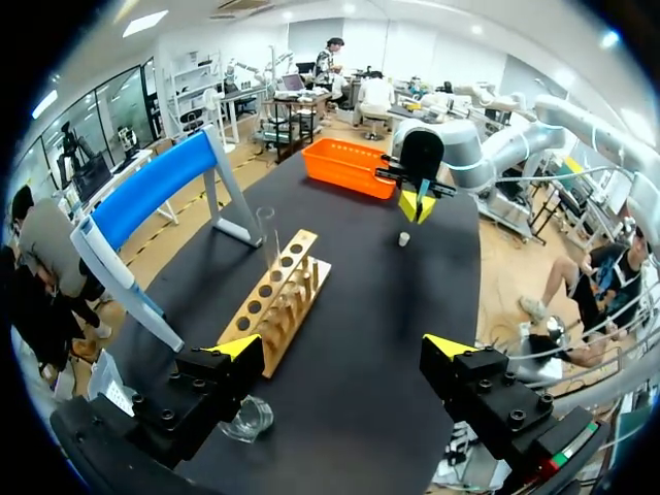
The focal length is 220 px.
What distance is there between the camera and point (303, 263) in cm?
42.2

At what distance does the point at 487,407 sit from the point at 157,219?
246.7 cm

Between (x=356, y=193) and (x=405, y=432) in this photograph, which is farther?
(x=356, y=193)

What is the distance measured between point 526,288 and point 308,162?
6.352ft

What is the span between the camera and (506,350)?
83.2cm

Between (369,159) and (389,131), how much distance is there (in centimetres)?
310.9

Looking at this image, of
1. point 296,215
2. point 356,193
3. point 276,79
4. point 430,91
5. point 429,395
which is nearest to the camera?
point 429,395

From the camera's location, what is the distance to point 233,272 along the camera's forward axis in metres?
0.419

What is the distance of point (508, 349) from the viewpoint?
82.4 centimetres

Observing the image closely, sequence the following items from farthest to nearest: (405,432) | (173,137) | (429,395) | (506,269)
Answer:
1. (173,137)
2. (506,269)
3. (429,395)
4. (405,432)

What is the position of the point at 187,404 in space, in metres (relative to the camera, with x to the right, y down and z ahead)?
(-0.049, 0.047, 0.045)

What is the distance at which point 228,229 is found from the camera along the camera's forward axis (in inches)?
18.79

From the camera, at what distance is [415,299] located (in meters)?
0.412

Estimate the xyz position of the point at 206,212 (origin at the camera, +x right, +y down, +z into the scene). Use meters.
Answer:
(-1.191, -0.402, 1.655)

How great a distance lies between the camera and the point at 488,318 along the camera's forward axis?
1.197m

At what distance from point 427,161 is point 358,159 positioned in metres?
0.402

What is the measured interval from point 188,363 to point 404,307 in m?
0.387

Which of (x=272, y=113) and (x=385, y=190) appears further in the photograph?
(x=272, y=113)

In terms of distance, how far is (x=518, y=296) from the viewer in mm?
1320

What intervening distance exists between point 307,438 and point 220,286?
0.329 meters

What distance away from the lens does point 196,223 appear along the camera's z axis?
156.7 cm

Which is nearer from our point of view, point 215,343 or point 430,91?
point 215,343

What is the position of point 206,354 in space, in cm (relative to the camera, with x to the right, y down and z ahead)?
(-5.5, 3.9, 7.1)
